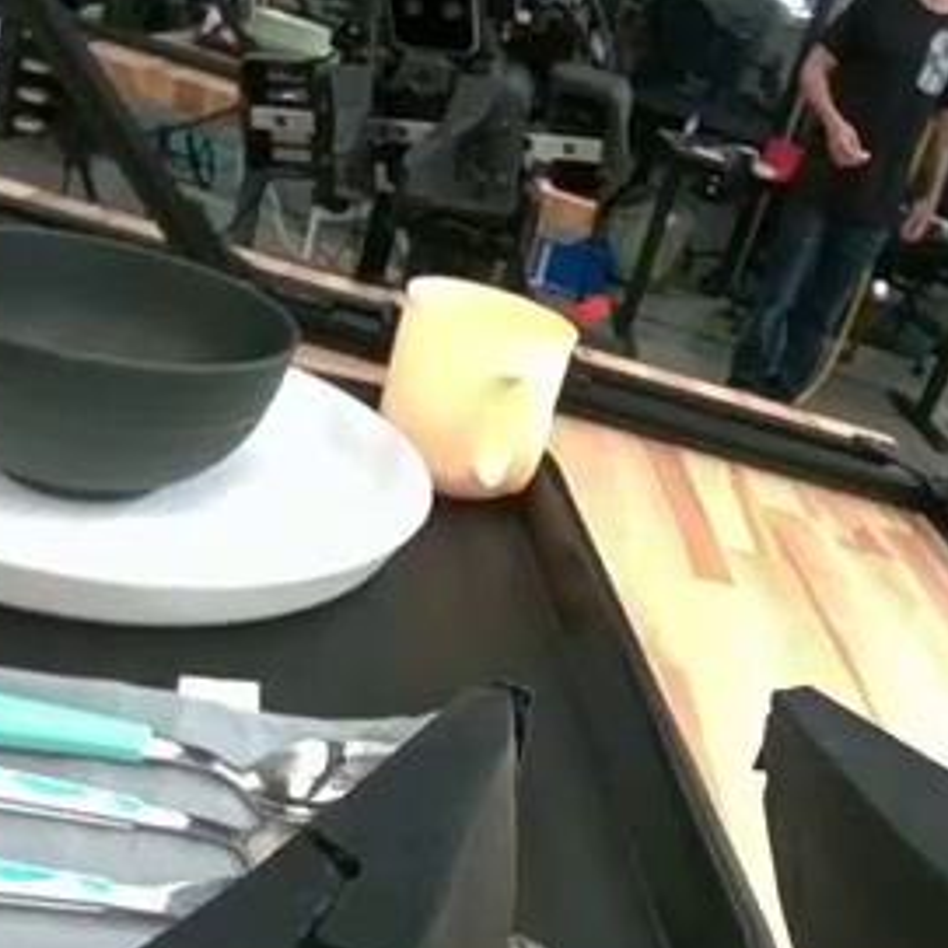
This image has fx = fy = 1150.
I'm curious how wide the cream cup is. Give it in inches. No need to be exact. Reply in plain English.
I'd put it at 3 inches.
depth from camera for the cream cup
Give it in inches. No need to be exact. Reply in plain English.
Estimated at 21 inches.
